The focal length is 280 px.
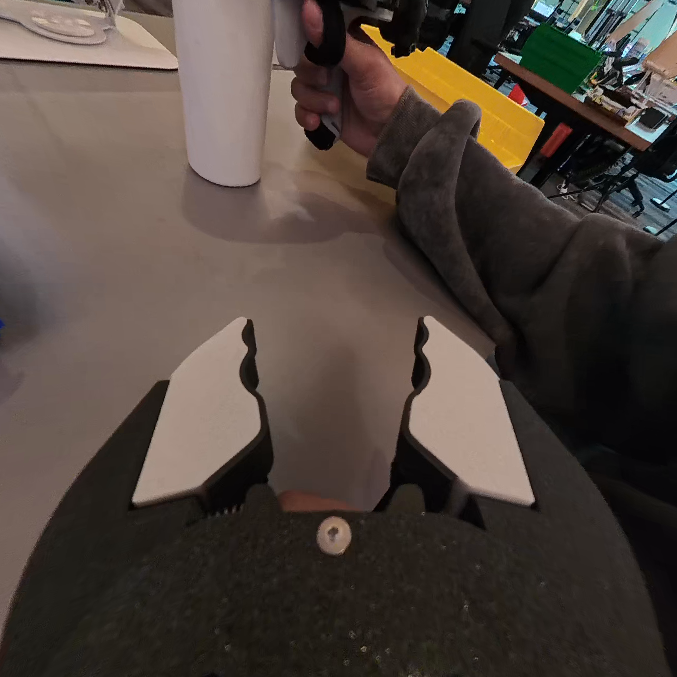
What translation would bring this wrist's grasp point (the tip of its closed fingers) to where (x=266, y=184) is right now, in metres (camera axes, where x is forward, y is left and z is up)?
(0.170, 0.078, 0.160)

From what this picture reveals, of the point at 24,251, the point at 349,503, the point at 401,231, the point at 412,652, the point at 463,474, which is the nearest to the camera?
the point at 412,652

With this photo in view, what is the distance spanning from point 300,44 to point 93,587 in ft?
1.023

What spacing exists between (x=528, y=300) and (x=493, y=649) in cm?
29.4

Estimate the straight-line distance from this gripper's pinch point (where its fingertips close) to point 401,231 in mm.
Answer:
240

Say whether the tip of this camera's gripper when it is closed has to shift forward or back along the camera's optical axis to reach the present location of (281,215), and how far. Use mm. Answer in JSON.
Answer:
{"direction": "forward", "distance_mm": 148}

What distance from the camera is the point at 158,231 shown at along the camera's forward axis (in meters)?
0.234

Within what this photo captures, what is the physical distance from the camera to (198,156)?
266 millimetres

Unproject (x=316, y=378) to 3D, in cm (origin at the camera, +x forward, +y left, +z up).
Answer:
(20.3, 1.6, -2.9)

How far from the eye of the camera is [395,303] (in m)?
0.270

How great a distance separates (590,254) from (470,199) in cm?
11.4

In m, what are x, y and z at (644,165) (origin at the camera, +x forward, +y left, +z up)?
(2.640, -2.843, 1.604)

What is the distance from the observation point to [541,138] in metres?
1.372

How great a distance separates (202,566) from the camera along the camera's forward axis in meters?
0.045

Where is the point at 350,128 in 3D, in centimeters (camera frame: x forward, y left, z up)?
(30.1, -1.3, 22.2)

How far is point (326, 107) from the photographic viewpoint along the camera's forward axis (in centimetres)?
26.8

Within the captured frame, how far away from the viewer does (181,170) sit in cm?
28.5

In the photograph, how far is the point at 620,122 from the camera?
1.146 metres

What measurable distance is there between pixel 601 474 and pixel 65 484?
1.242ft

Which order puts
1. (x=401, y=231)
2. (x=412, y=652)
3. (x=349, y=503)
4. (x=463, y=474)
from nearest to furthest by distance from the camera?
(x=412, y=652) → (x=463, y=474) → (x=349, y=503) → (x=401, y=231)

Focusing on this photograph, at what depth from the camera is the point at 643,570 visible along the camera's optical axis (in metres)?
0.182

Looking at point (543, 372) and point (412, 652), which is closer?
point (412, 652)

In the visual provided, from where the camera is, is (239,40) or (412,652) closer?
(412,652)

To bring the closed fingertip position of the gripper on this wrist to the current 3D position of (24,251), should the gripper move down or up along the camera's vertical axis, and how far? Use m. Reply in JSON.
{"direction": "up", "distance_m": 0.049}

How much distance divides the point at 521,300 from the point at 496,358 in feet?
0.195

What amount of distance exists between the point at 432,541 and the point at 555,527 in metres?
0.026
